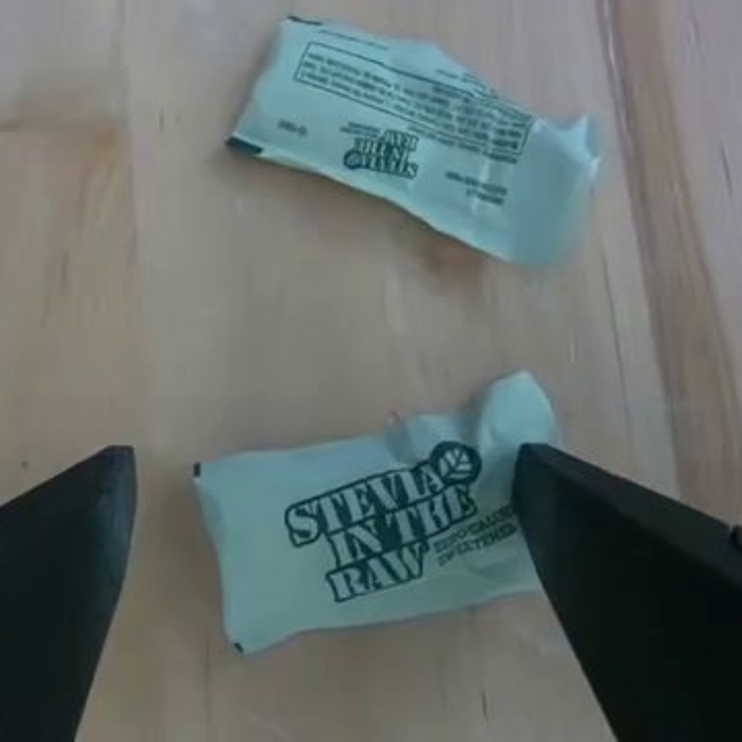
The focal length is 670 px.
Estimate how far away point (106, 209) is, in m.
0.123
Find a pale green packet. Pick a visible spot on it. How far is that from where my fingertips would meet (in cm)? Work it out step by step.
Where the fingertips would meet: at (345, 482), depth ~ 10.9 cm
Pale green packet: at (363, 524), depth ~ 10.7 cm
Forward = object depth - fingertip depth = 10.7 - 10.9 = -0.2 cm
Right of the fingertips ~ 0.3 cm
Down from the fingertips ~ 0.6 cm
Distance = sqrt(forward**2 + right**2 + down**2) = sqrt((-0.2)**2 + 0.3**2 + 0.6**2) = 0.7 cm
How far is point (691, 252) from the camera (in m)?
0.113
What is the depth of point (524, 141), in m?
0.113
